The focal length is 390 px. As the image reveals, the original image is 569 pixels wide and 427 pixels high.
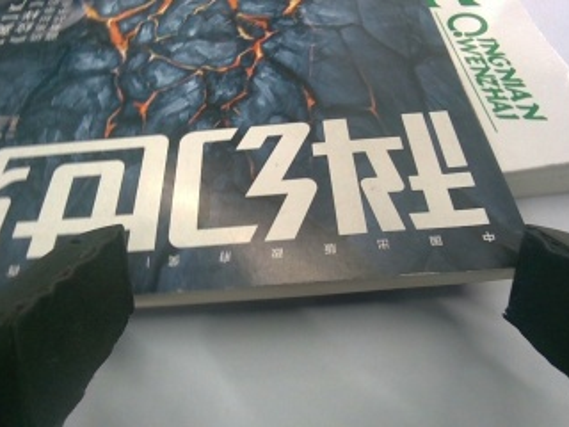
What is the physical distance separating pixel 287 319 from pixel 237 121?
5.8cm

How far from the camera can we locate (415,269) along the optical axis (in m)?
0.082

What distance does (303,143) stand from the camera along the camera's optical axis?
0.102 metres

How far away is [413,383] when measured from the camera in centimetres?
10.0

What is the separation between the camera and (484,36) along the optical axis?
0.485 feet

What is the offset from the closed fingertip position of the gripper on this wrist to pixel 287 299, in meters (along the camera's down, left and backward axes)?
(0.019, 0.008, -0.002)

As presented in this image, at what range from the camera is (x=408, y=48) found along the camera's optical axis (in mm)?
126

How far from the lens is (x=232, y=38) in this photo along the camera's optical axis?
0.453ft

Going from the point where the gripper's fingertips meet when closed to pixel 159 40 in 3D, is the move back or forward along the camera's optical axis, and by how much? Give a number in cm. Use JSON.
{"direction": "forward", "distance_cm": 3.0}

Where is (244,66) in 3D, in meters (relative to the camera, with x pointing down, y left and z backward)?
(-0.048, 0.013, -0.126)

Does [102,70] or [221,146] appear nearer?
[221,146]

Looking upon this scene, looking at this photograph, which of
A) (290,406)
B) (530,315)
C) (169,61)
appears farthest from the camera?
(169,61)

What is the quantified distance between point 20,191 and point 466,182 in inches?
4.48

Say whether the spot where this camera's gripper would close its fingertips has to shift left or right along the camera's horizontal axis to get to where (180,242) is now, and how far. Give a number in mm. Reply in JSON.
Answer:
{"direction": "left", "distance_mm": 33}

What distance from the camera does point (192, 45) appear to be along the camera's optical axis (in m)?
0.138

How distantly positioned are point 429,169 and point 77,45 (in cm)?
13.5

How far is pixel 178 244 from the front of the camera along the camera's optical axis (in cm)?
8.9

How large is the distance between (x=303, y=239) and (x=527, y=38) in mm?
128

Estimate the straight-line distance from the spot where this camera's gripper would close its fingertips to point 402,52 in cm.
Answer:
6.7

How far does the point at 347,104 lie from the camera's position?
110mm

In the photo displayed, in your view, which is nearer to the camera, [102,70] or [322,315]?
[322,315]

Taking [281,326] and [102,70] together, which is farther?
[102,70]

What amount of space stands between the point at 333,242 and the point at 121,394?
71 millimetres

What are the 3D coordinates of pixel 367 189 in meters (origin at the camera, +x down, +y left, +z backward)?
(-0.006, -0.020, -0.093)

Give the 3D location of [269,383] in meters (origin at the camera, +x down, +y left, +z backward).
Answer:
(0.045, 0.004, -0.102)

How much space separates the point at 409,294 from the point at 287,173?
5.1 centimetres

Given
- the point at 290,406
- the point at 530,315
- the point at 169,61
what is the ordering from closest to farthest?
the point at 530,315
the point at 290,406
the point at 169,61
